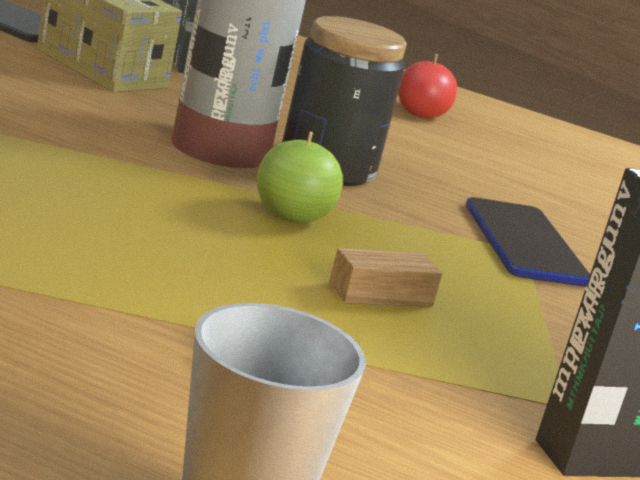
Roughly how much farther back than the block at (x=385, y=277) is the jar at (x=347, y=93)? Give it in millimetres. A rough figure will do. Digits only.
179
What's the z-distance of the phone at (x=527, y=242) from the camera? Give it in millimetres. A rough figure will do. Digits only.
1113
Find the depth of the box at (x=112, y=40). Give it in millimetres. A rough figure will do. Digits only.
1246
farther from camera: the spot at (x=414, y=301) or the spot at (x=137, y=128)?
spot at (x=137, y=128)
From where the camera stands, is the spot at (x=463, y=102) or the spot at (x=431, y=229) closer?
spot at (x=431, y=229)
